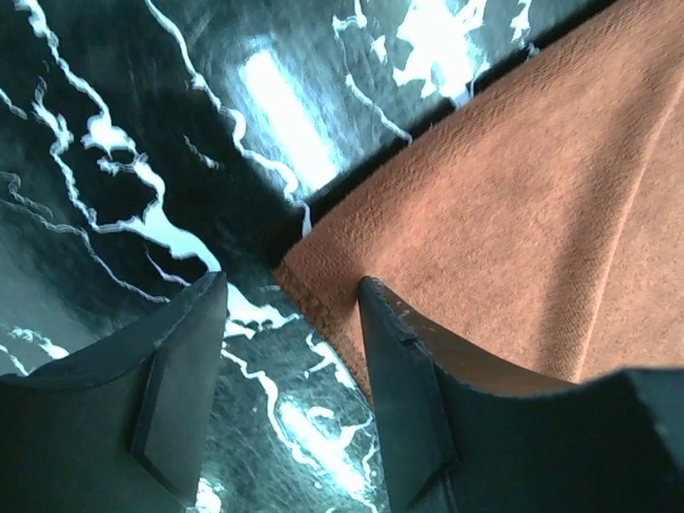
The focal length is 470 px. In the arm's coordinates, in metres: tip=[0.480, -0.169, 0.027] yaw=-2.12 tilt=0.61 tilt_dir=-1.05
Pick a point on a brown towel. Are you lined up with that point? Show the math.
Brown towel: pixel (527, 225)
Spot straight below the gripper: (290, 285)
Error right in the image ~ 0.093 m
Error up in the image ~ 0.011 m
Image right, in the arm's axes = (cos(yaw), sin(yaw)) = (cos(-2.12), sin(-2.12)) = (-0.522, -0.853)
Image up, in the arm's axes = (-sin(yaw), cos(yaw)) = (0.853, -0.522)
Move = error right * image right + error up * image up = 0.093 * (-0.522, -0.853) + 0.011 * (0.853, -0.522) = (-0.039, -0.085) m
Goal = tip + move = (0.480, -0.169) + (-0.039, -0.085) = (0.441, -0.254) m
Distance to move = sqrt((-0.039)**2 + (-0.085)**2) = 0.094 m
Lined up (within 0.02 m)? 0.094 >= 0.02, so no
